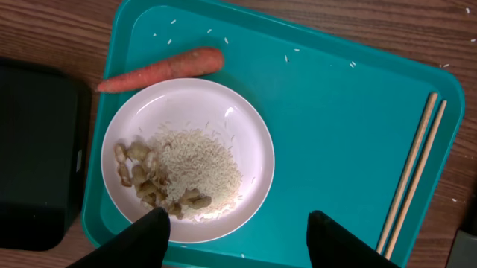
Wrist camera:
[request] Moving forward 8 cm, would the gripper's fingertips go farther than the white bowl located at column 184, row 103?
[reply] No.
[request] Do your fingertips sit left of the white bowl located at column 184, row 103?
[reply] No.
[request] Looking across the image horizontally, which side of the gripper fingers is the carrot on?
[reply] Left.
[request] The white bowl located at column 184, row 103 doesn't move. Which direction in the frame, up or down, does the carrot have to travel to reach it?
[reply] Down.
[request] Does forward motion of 9 cm put the gripper's fingertips on the far side of the point level with the carrot?
[reply] No.
